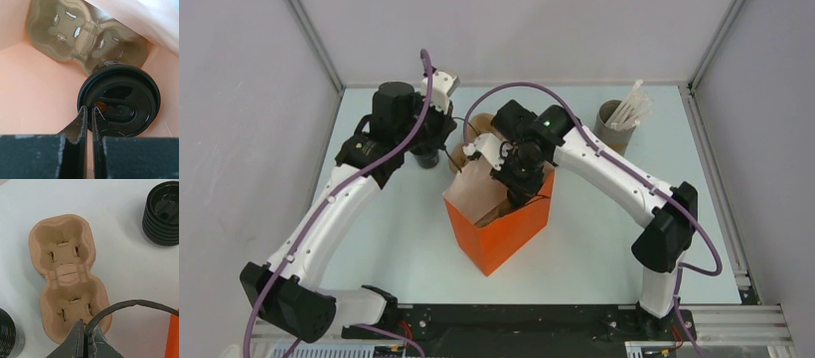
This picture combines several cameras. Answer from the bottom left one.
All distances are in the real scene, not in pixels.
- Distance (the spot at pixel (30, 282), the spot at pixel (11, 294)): 0.042 m
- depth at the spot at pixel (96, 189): 0.530 m
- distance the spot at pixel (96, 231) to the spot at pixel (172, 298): 0.189 m
